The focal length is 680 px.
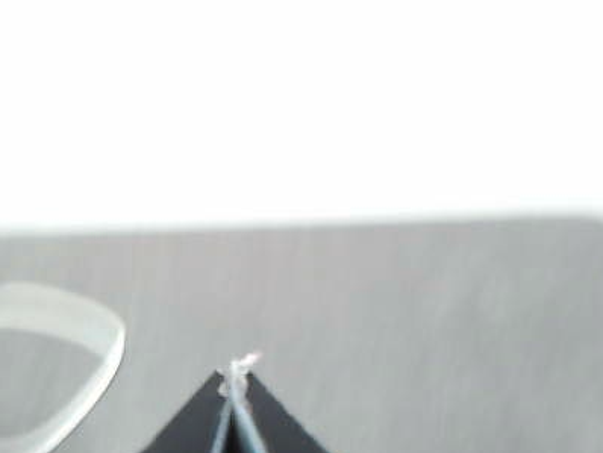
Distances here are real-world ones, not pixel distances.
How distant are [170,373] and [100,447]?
9.1 cm

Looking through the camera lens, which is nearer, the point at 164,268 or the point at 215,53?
the point at 215,53

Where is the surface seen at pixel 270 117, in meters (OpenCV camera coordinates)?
(-0.032, -0.113, 0.709)

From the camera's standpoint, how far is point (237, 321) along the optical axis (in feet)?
2.114

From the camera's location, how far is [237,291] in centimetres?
68.0

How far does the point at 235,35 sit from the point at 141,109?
12.5cm

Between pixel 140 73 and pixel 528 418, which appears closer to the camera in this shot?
pixel 528 418

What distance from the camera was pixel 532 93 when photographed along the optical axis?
0.710 metres

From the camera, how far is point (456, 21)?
0.661 metres

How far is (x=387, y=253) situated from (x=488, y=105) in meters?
0.180

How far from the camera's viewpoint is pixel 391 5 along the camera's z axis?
2.120 ft

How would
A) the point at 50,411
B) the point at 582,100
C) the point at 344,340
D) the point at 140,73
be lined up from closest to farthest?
the point at 50,411, the point at 344,340, the point at 140,73, the point at 582,100

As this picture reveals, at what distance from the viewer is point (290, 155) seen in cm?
73.8

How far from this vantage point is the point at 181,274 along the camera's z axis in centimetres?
69.9

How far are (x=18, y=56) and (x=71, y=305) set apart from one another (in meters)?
0.249

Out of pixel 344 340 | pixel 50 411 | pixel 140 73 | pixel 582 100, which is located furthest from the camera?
pixel 582 100

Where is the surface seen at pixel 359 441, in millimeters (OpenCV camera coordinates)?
(45, 169, 535)

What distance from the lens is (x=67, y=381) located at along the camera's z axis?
0.575m

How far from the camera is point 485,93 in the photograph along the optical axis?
707 mm

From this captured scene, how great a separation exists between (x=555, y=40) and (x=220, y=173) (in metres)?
0.353

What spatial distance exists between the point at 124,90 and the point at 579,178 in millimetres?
493

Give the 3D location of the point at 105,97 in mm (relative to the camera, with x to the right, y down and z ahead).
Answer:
(-199, -131, 685)
